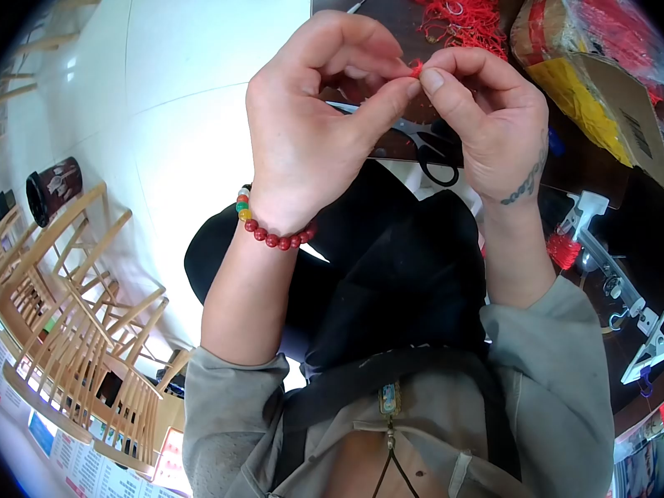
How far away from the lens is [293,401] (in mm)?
226

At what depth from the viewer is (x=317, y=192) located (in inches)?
5.19

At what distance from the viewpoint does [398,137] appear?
0.751 feet

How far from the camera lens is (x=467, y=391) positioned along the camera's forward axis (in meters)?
0.165

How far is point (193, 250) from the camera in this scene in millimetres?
268

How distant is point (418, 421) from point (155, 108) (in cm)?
95.8

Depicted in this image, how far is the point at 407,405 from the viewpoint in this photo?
175mm

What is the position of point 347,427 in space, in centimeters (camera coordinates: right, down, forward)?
(1.1, 13.9, 16.5)

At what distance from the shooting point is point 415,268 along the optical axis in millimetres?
313

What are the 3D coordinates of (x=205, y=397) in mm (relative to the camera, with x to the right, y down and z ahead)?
(-123, 139, 192)

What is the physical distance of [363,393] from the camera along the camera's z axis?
19.0 cm

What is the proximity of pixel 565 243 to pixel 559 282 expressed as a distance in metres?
0.150

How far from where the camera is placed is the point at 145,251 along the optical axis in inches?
38.15

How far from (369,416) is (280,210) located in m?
0.168

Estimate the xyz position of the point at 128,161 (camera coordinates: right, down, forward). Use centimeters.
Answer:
(-75.0, -33.0, 67.9)
